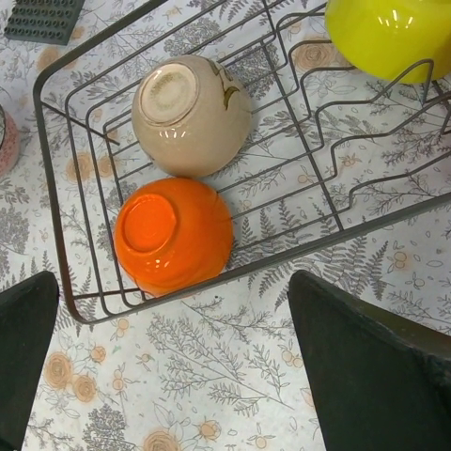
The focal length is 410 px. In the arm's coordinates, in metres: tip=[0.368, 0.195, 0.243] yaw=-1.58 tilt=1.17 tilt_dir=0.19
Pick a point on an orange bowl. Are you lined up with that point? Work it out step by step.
Orange bowl: at (175, 221)
Going straight down, the gripper lands at: (293, 310)
Offset right in the image ≈ -0.075 m
Offset up in the image ≈ 0.071 m
Image right, in the arm's axes = (cos(yaw), sin(yaw)) = (cos(-1.58), sin(-1.58)) = (-0.009, -1.000)
Image up, in the arm's axes = (-sin(yaw), cos(yaw)) = (1.000, -0.009)
Move = offset right · image right + offset up · image up = -0.075 · (-0.009, -1.000) + 0.071 · (1.000, -0.009) = (0.072, 0.074) m
Goal = tip + move = (0.368, 0.195) + (0.072, 0.074) = (0.440, 0.269) m
Distance to move = √(0.072² + 0.074²) = 0.103 m
Lined up (within 0.02 m)? 0.103 ≥ 0.02, so no
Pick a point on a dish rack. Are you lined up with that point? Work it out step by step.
Dish rack: at (349, 136)
Going straight down, the gripper lands at: (293, 310)
Offset right in the image ≈ 0.062 m
Offset up in the image ≈ 0.152 m
Image right, in the arm's axes = (cos(yaw), sin(yaw)) = (cos(-1.58), sin(-1.58)) = (-0.009, -1.000)
Image up, in the arm's axes = (-sin(yaw), cos(yaw)) = (1.000, -0.009)
Move = offset right · image right + offset up · image up = 0.062 · (-0.009, -1.000) + 0.152 · (1.000, -0.009) = (0.151, -0.063) m
Goal = tip + move = (0.368, 0.195) + (0.151, -0.063) = (0.519, 0.132) m
Distance to move = √(0.151² + (-0.063)²) = 0.164 m
Lined up (within 0.02 m)? 0.164 ≥ 0.02, so no
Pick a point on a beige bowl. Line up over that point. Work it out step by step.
Beige bowl: at (192, 103)
Going straight down, the gripper lands at: (293, 310)
Offset right in the image ≈ -0.053 m
Offset up in the image ≈ 0.168 m
Image right, in the arm's axes = (cos(yaw), sin(yaw)) = (cos(-1.58), sin(-1.58)) = (-0.009, -1.000)
Image up, in the arm's axes = (-sin(yaw), cos(yaw)) = (1.000, -0.009)
Move = offset right · image right + offset up · image up = -0.053 · (-0.009, -1.000) + 0.168 · (1.000, -0.009) = (0.168, 0.051) m
Goal = tip + move = (0.368, 0.195) + (0.168, 0.051) = (0.536, 0.246) m
Distance to move = √(0.168² + 0.051²) = 0.176 m
Already lined up (within 0.02 m)? 0.176 ≥ 0.02, so no
